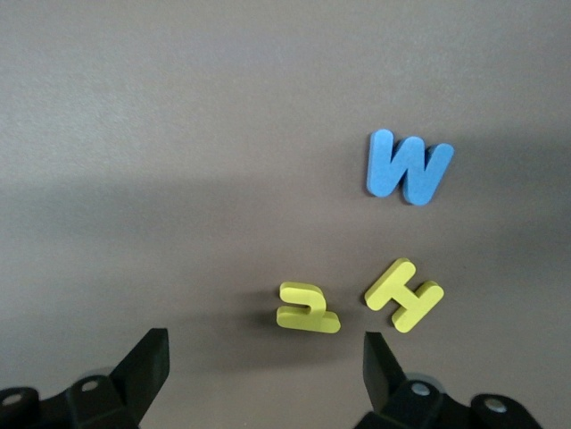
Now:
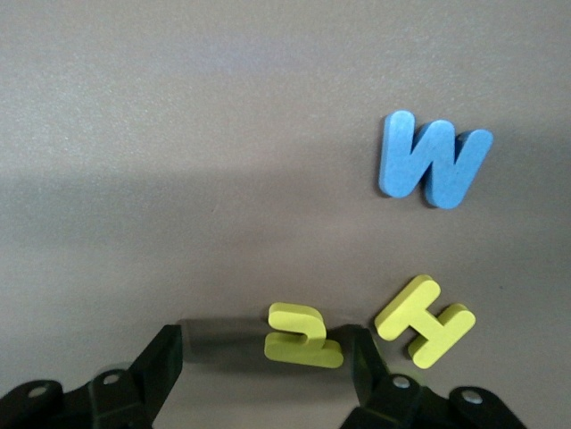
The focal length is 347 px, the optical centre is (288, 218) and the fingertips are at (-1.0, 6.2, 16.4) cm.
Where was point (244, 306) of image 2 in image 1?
[260, 283]
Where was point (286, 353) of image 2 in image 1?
[294, 322]
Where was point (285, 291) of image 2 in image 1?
[293, 272]
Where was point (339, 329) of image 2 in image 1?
[336, 302]
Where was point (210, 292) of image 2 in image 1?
[231, 273]
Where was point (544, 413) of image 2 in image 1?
[501, 367]
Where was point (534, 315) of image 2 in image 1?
[491, 289]
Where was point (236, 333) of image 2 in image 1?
[253, 306]
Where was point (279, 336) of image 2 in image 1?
[288, 308]
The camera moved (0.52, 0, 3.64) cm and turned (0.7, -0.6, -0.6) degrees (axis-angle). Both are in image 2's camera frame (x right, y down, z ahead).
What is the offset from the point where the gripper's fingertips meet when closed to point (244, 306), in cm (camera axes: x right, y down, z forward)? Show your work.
In image 1: (260, 283)
Lens distortion: small
Corrected for the turn = (260, 283) rotated by (-0.7, 0.6, 0.6) degrees = (263, 287)
Disparity in x = 263 - 244 = 19 px
Pixels from centre = 263 - 288 = -25 px
Depth = (focal length · move right - pixels from centre · move ahead) / disparity = (347 · 0.52 - (-25) · 3.64) / 19 = (180.44 - (-91)) / 19 = 271.44 / 19 = 14.3 cm
Right of the camera = (x - centre x) · depth / focal length = (244 - 288) · 14.3 / 347 = -1.8 cm
Down from the camera = (y - centre y) · depth / focal length = (306 - 218) · 14.3 / 347 = 3.6 cm
From the fingertips = (right, down, depth) - fingertips = (-1.8, 3.6, 14.3) - (-1.0, 6.2, 16.4) = (-0.8, -2.6, -2.1) cm
Would closing now pinch that exact spot? no
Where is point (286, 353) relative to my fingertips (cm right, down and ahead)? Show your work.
In image 1: (294, 322)
Lens distortion: small
Corrected for the turn = (294, 322) rotated by (-0.7, 0.6, 0.6) degrees = (297, 327)
Disparity in y = 327 - 353 = -26 px
Pixels from centre = 327 - 218 = 109 px
Depth = (focal length · move down - pixels from centre · move ahead) / disparity = (347 · 0 - 109 · 3.64) / (-26) = (0 - 396.76) / (-26) = -396.76 / (-26) = 15.3 cm
Right of the camera = (x - centre x) · depth / focal length = (286 - 288) · 15.3 / 347 = -0.1 cm
Down from the camera = (y - centre y) · depth / focal length = (353 - 218) · 15.3 / 347 = 6.0 cm
From the fingertips = (right, down, depth) - fingertips = (-0.1, 6.0, 15.3) - (-1.0, 6.2, 16.4) = (0.9, -0.2, -1.1) cm
Would closing now pinch that exact spot? yes
